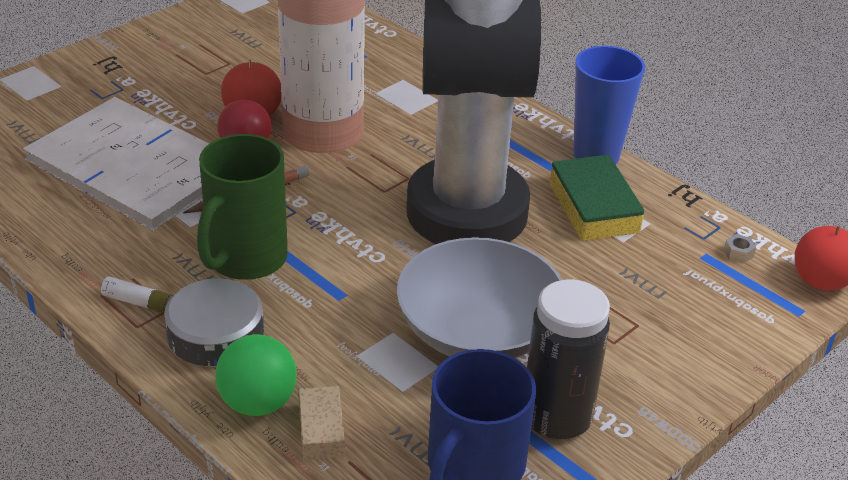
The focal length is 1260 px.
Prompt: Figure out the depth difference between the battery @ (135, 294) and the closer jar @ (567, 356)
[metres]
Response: 0.16

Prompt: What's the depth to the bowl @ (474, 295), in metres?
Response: 1.17

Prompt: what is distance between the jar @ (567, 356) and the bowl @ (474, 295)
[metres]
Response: 0.21

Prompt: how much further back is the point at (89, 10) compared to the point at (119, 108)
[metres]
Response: 1.50

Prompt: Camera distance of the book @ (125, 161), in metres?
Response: 1.30

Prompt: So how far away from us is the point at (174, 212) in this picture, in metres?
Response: 1.25

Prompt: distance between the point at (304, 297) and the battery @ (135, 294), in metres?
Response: 0.15

